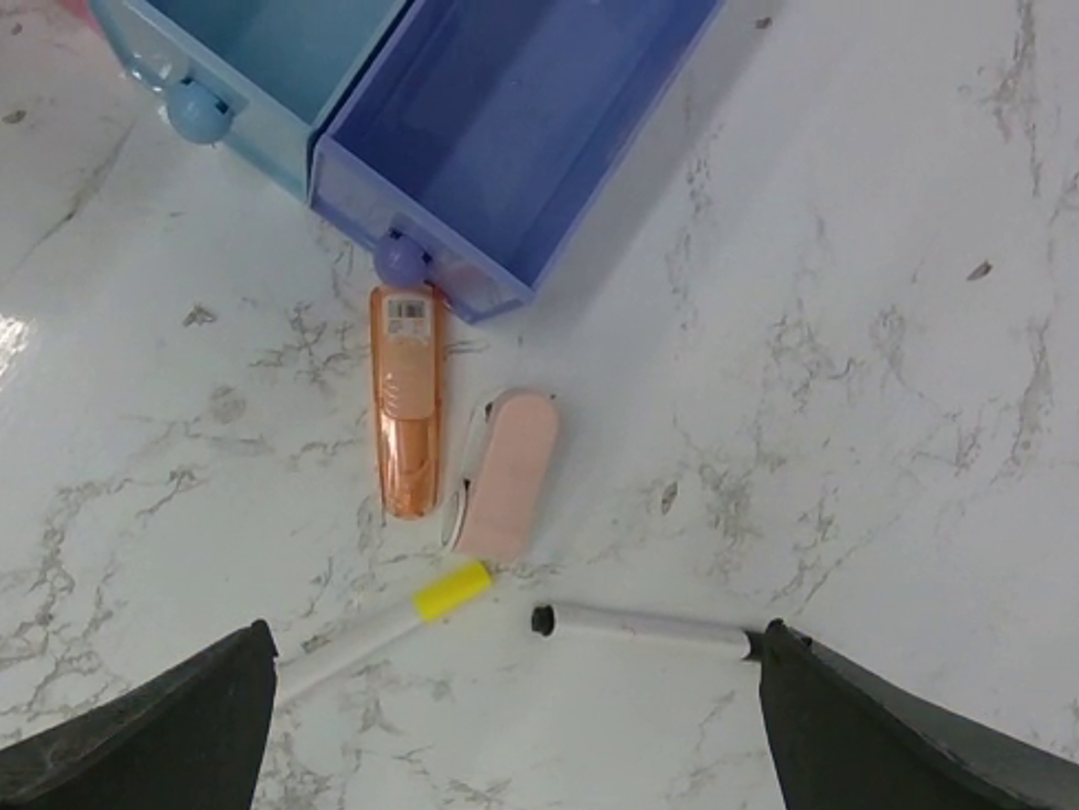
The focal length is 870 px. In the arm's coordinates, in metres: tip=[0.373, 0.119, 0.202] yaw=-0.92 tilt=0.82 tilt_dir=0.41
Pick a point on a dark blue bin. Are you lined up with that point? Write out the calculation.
Dark blue bin: at (493, 115)
Where the gripper would land, going straight down: (399, 552)
Offset right in the picture ≈ 0.036 m
Offset up in the picture ≈ 0.161 m
Picture right, in the arm's axes = (cos(yaw), sin(yaw)) = (cos(-0.92), sin(-0.92)) = (0.606, -0.796)
Picture up, in the arm's axes = (-sin(yaw), cos(yaw)) = (0.796, 0.606)
Move = offset right · picture right + offset up · picture up = 0.036 · (0.606, -0.796) + 0.161 · (0.796, 0.606) = (0.150, 0.069) m
Goal = tip + move = (0.373, 0.119) + (0.150, 0.069) = (0.523, 0.188) m
Distance to move = √(0.150² + 0.069²) = 0.165 m
Lined up (within 0.02 m)? 0.165 ≥ 0.02, so no
